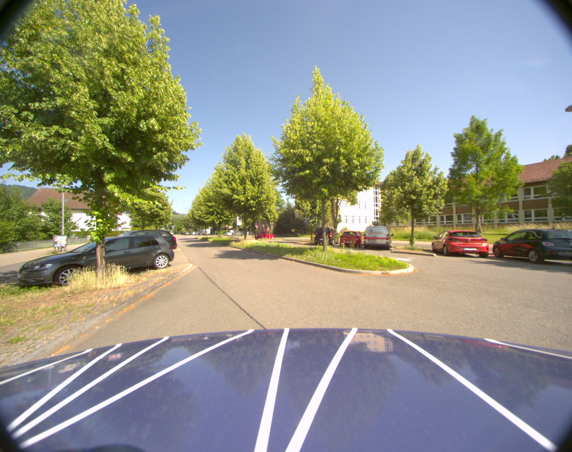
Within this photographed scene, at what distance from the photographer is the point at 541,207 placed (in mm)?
30872

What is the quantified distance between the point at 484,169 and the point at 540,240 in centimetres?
1901

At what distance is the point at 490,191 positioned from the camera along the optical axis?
75.4ft

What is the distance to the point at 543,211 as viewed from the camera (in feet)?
108

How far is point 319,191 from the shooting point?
8.17 meters

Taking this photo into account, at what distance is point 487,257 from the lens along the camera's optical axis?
9.98 meters

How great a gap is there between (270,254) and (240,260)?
5.77 feet

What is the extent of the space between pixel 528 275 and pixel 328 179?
7.20m

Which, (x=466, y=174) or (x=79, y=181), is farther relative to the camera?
(x=466, y=174)

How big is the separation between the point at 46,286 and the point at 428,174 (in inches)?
673

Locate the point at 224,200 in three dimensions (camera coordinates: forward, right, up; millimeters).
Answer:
(17373, -5459, 2351)

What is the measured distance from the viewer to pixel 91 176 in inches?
176

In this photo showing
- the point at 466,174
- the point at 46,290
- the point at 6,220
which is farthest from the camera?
the point at 466,174

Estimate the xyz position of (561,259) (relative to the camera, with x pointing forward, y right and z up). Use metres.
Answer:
(7.63, 10.42, -1.19)

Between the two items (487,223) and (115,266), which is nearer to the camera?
(115,266)

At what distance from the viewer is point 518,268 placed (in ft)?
26.1

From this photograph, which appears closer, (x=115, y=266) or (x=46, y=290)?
(x=46, y=290)

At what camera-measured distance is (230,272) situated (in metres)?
7.87

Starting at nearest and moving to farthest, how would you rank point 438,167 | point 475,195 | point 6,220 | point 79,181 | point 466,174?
point 79,181, point 438,167, point 6,220, point 475,195, point 466,174

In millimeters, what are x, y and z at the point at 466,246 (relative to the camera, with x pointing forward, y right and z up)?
(10134, 9040, -939)

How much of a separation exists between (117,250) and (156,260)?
5.03 ft

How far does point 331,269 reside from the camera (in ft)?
24.1

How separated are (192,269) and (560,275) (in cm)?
1324
